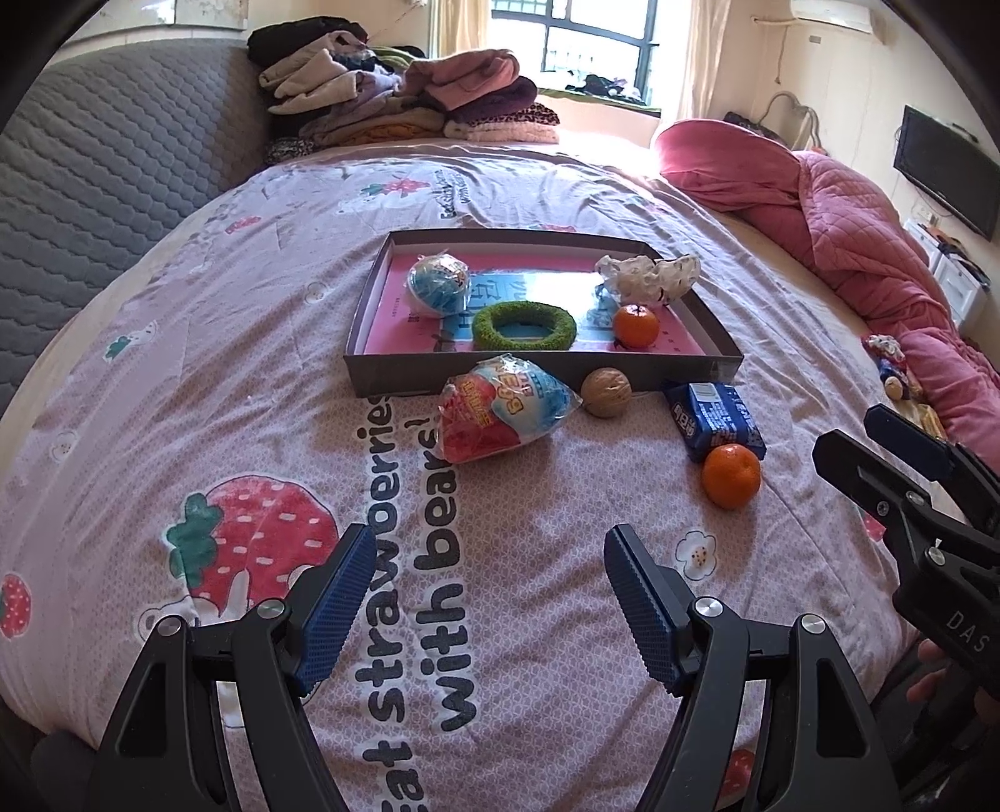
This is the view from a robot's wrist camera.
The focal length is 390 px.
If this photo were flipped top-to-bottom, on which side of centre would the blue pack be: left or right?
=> right
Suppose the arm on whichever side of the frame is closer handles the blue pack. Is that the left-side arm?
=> no
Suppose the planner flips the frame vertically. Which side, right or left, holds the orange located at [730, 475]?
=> right
